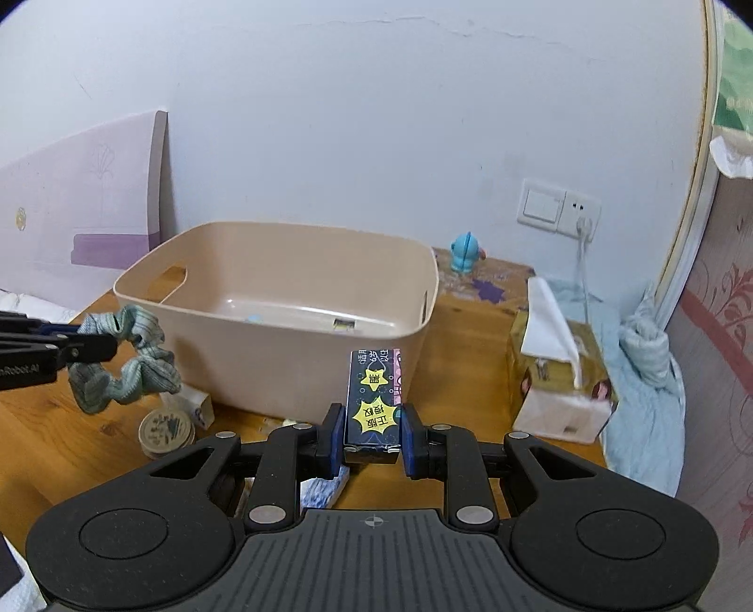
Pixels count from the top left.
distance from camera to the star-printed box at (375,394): 133 mm
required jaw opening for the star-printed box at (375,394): 20 mm
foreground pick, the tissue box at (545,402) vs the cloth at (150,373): the cloth
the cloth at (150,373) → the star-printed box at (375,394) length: 168 mm
